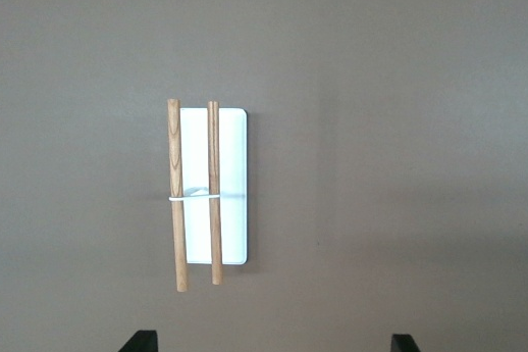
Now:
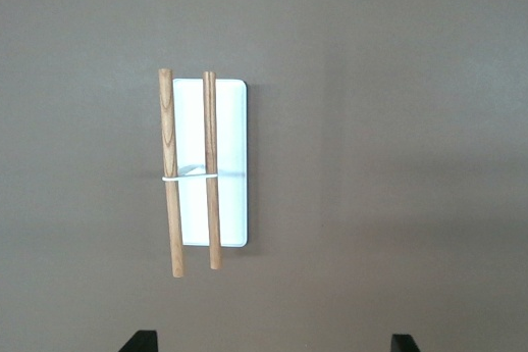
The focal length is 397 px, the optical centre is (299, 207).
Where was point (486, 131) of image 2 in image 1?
[469, 154]
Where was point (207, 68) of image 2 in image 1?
[211, 98]
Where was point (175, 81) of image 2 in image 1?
[182, 109]
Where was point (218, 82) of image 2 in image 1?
[221, 110]
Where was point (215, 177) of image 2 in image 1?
[218, 197]
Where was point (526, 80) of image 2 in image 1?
[504, 107]
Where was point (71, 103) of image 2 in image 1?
[85, 130]
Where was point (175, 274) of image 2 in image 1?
[179, 289]
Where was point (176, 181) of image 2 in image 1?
[182, 200]
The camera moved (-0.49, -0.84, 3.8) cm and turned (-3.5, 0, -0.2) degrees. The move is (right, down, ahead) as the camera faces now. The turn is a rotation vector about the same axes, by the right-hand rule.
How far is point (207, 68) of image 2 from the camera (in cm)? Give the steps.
Same point in image 1: (211, 98)
Lens distortion: small
Without the rotation = (211, 98) rotated by (3.5, 0, 0.2) degrees = (210, 71)
Parallax in x = 210 - 207 = 3 px, too small to triangulate
Depth ≈ 54.8 cm
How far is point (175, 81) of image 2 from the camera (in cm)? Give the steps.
Same point in image 1: (182, 109)
Lens distortion: small
Without the rotation = (182, 109) rotated by (3.5, 0, 0.2) degrees = (180, 82)
Parallax in x = 180 - 175 = 5 px, too small to triangulate
Depth ≈ 54.8 cm
